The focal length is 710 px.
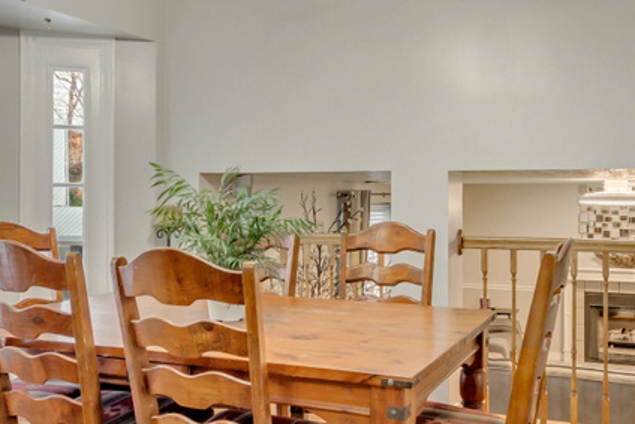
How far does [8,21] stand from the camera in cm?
395

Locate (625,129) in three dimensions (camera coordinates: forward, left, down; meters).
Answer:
(3.29, -1.50, -0.40)

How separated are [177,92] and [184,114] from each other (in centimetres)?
15

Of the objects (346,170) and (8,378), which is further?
(346,170)

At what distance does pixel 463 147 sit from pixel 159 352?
2.23m

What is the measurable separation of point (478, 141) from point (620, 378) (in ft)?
12.6

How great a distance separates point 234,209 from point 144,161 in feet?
6.01

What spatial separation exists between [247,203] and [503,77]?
5.22ft

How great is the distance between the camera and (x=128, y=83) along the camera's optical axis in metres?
4.40

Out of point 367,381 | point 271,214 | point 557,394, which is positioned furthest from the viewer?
point 557,394

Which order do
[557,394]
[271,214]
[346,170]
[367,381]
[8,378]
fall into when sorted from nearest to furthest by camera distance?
[367,381], [8,378], [271,214], [346,170], [557,394]

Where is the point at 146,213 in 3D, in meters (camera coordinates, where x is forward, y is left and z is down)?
(4.44, 1.03, 0.00)

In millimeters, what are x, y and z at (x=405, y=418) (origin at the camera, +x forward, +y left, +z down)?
(1656, -211, 483)

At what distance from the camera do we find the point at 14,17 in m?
3.86

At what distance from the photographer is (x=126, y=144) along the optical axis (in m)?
4.38

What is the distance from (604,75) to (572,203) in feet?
12.6

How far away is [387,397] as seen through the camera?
166 centimetres

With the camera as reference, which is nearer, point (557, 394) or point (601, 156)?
point (601, 156)

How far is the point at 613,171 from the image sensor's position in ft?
11.3

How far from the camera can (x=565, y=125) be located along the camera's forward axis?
3429 millimetres

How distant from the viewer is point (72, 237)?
426cm

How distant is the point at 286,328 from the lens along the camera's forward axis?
2.26m

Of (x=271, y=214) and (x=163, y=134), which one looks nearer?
(x=271, y=214)
